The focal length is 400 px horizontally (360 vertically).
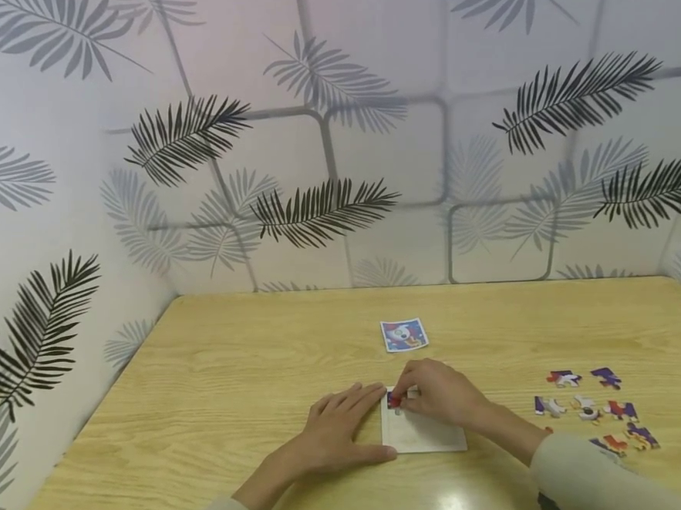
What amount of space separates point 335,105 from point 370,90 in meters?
0.059

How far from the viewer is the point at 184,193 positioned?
0.725m

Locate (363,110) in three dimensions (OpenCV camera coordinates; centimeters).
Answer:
(3.6, -24.7, 61.5)

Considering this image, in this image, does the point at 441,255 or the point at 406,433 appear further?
the point at 441,255

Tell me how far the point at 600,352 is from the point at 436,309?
27.2 cm

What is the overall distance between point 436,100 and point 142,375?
68.8 centimetres

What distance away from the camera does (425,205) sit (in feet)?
2.292

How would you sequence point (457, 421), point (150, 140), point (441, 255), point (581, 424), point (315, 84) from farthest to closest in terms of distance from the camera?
point (441, 255) → point (150, 140) → point (315, 84) → point (581, 424) → point (457, 421)

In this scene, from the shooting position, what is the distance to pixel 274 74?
591mm

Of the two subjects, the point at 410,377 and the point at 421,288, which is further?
the point at 421,288

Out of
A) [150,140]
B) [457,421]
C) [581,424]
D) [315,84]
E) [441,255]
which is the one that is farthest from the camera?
[441,255]

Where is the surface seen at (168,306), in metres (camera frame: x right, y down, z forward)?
(-0.352, 0.116, 0.843)

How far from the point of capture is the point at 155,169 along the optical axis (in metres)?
0.698

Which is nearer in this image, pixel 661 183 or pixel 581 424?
pixel 581 424

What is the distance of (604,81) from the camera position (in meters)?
0.540

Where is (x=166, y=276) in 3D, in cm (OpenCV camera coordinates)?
(-36.0, 5.0, 85.2)

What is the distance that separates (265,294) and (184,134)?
370 millimetres

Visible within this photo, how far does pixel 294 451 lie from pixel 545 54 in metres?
0.660

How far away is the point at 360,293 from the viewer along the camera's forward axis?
0.803m

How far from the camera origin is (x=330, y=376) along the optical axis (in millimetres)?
630

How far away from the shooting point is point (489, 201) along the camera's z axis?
67.8cm

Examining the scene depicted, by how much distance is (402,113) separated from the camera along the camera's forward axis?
0.614 meters

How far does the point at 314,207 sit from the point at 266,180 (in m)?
0.099
